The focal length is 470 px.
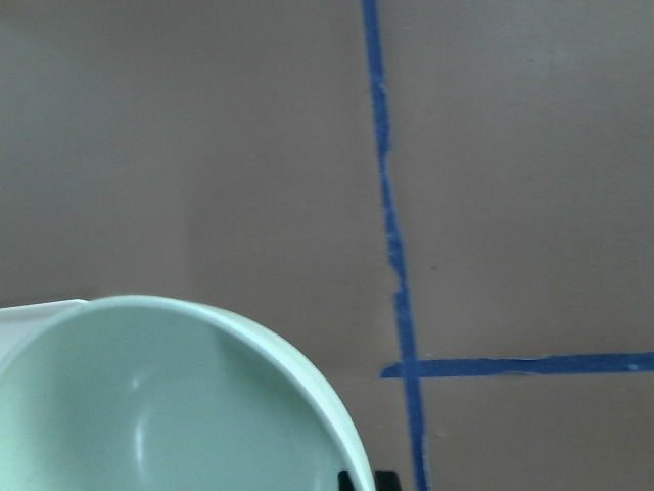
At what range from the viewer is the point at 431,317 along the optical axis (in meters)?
0.28

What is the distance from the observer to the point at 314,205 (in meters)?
0.31

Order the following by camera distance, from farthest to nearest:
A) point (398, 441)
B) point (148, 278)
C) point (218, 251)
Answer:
point (148, 278) > point (218, 251) > point (398, 441)

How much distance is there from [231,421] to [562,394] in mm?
175

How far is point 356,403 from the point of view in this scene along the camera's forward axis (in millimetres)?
292

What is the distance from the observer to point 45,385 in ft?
0.62

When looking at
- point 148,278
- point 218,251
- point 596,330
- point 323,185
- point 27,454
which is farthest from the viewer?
point 148,278

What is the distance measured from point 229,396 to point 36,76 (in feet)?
1.26

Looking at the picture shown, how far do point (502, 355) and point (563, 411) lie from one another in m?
0.04

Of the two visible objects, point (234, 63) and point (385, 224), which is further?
point (234, 63)

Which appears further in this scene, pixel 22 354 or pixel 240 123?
pixel 240 123

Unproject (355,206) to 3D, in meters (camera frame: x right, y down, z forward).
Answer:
(0.017, -0.024, 0.302)

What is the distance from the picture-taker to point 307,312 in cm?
30.9

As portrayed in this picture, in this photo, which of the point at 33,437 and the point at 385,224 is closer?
the point at 33,437

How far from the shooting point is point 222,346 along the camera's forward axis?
194mm

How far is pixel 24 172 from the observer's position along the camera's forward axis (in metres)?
0.42

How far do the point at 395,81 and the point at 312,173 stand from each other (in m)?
0.08

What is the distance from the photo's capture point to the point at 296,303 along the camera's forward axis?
1.023 feet

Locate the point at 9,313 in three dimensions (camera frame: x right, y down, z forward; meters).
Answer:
(-0.277, 0.061, 0.410)

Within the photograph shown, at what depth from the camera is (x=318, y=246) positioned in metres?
0.31

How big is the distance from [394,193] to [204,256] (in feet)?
0.48

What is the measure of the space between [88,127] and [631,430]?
16.99 inches

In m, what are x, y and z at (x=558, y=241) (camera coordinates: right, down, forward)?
(0.125, -0.001, 0.257)
